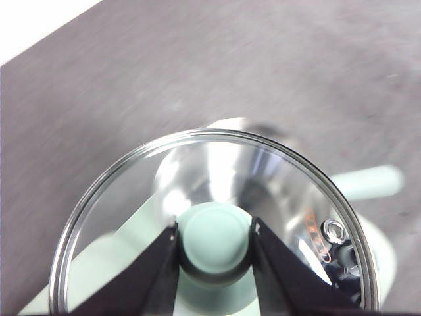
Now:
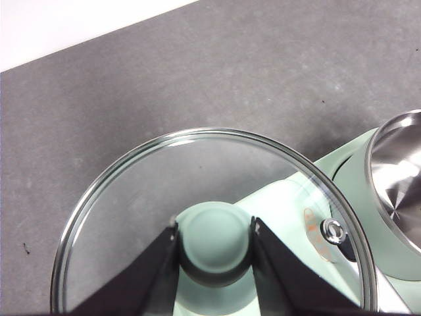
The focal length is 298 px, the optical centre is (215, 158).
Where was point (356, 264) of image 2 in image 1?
moved
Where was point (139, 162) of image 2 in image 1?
moved
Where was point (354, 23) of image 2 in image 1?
[183, 35]
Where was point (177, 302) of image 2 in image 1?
moved
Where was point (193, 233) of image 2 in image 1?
moved
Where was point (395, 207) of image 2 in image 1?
hidden
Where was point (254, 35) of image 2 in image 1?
[82, 76]
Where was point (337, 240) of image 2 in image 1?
moved
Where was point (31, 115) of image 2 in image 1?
out of view
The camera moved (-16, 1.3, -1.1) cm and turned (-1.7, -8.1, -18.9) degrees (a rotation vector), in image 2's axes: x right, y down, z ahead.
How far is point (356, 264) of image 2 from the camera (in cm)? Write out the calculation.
Same point in image 1: it moved, so can't triangulate
Estimated depth ≈ 14.9 cm
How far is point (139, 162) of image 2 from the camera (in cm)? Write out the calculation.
Same point in image 1: it moved, so can't triangulate
Estimated depth ≈ 16.4 cm
